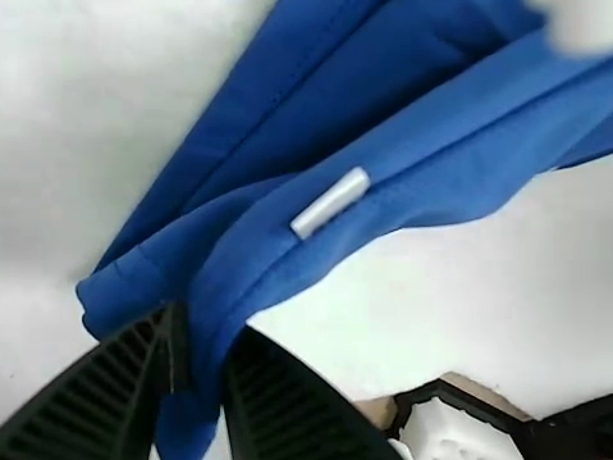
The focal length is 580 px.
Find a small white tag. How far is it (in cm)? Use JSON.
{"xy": [355, 182], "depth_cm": 11.8}
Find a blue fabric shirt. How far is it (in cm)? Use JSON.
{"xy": [399, 63], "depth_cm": 13.7}
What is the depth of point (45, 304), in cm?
17.9
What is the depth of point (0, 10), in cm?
13.2
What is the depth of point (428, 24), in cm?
13.3
